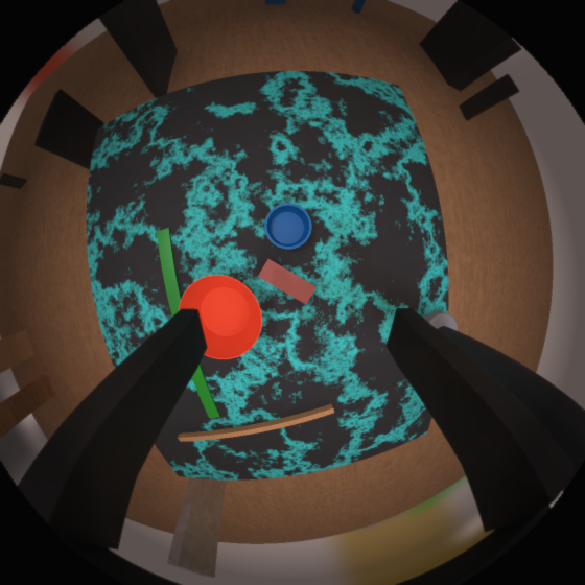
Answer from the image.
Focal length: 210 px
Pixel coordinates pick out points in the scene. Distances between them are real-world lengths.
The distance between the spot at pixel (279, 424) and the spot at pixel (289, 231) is 262 mm.
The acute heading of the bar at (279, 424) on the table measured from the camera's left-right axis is 16°.
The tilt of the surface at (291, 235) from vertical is 89°.
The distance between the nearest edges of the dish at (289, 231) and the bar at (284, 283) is 16 mm.
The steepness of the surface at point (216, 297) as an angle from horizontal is 0°.
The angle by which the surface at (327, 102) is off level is 0°.
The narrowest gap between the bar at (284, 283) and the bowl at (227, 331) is 21 mm.
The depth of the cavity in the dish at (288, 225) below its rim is 14 mm.
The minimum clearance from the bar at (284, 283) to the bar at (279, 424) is 160 mm.
